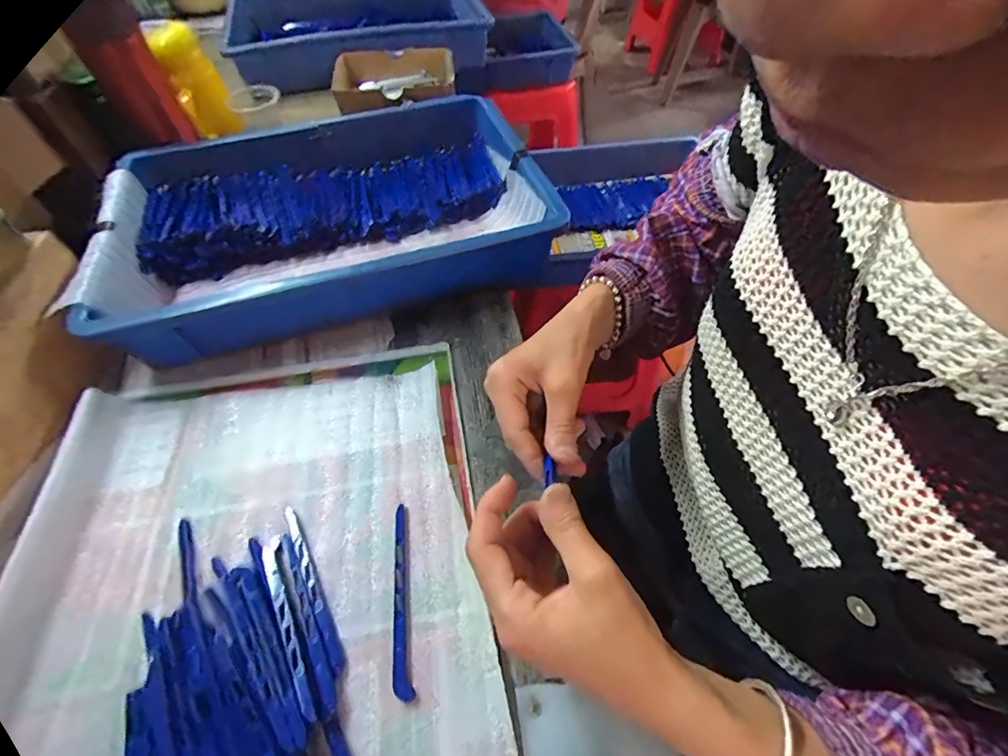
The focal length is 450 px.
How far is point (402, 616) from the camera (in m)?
0.303
